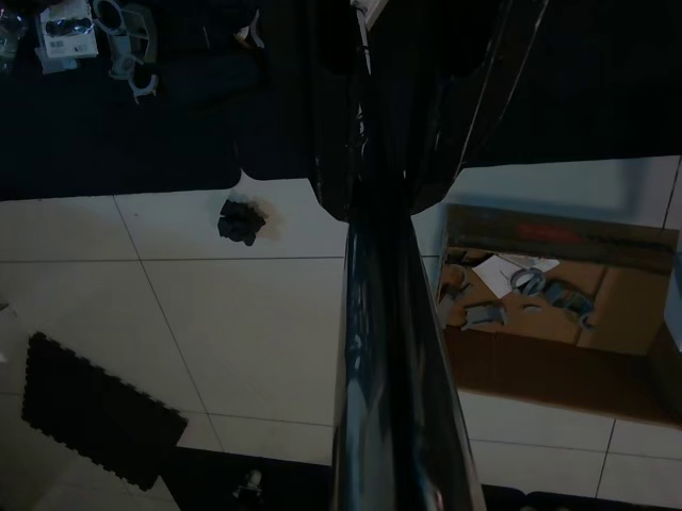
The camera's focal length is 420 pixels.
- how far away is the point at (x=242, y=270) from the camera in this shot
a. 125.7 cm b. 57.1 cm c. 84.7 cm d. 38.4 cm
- c. 84.7 cm
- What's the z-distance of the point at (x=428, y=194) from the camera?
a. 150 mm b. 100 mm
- b. 100 mm
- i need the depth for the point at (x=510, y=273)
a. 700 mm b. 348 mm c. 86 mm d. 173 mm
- a. 700 mm
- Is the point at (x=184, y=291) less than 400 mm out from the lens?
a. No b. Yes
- a. No
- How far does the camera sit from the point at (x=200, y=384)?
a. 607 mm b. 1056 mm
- b. 1056 mm
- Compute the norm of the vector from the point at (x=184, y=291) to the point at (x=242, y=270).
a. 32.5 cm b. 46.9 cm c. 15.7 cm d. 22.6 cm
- c. 15.7 cm
